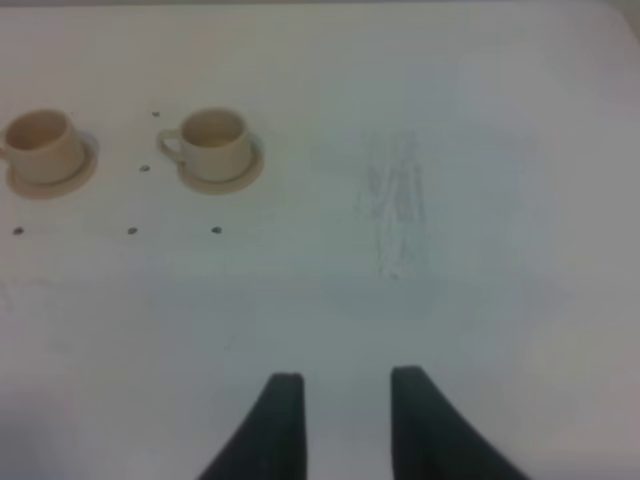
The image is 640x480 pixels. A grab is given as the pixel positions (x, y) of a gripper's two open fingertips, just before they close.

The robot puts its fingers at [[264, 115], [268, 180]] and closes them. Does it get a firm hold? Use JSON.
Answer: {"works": false, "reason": "slips"}

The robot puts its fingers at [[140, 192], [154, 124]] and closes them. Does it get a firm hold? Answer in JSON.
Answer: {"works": false, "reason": "slips"}

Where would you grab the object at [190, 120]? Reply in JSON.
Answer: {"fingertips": [[173, 166], [260, 158]]}

